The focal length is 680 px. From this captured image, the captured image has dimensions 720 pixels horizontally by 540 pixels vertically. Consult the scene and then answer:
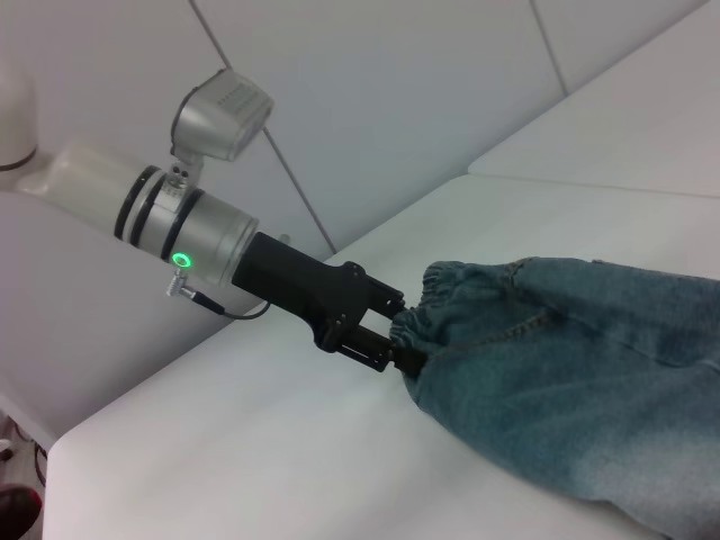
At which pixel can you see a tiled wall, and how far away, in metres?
(394,100), 0.857 metres

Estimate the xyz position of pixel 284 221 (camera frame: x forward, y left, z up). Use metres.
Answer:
(0.849, 0.104, 0.063)

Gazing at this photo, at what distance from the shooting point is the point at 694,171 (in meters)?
0.595

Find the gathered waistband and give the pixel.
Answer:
[450, 305]

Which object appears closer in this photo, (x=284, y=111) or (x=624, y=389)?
(x=624, y=389)

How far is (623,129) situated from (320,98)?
0.350m

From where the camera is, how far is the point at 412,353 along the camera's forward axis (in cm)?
49.4

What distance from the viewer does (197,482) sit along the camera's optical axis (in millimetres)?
555

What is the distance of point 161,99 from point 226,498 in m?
0.452

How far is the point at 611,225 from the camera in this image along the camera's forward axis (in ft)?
1.918

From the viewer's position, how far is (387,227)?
2.833 ft

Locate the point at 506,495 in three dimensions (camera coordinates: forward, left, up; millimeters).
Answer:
(380, -77, -124)

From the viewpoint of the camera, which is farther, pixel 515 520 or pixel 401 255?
pixel 401 255

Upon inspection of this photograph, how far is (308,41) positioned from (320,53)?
0.019 meters

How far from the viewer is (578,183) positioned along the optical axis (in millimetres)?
692

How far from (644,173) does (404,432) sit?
348 mm

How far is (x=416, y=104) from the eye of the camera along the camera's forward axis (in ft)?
2.850

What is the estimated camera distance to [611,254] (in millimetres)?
542
